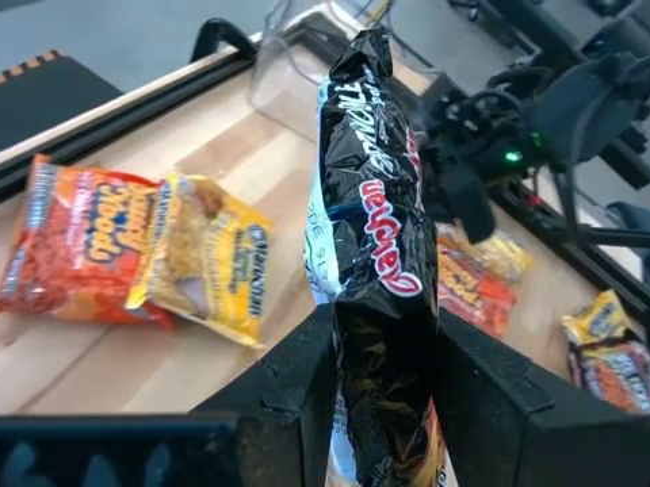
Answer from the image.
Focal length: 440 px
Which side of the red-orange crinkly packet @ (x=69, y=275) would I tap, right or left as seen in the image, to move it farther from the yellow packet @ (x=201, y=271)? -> Right
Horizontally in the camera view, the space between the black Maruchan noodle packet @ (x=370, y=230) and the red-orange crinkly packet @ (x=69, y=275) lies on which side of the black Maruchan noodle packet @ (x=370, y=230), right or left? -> Left
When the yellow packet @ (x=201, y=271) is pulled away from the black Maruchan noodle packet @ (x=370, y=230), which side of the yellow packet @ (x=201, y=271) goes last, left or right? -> Right
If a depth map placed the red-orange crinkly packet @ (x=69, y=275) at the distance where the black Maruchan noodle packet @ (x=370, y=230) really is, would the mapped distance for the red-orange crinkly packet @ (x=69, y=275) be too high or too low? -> Too low
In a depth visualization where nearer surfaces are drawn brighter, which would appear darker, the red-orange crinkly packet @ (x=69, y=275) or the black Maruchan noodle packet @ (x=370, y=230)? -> The red-orange crinkly packet
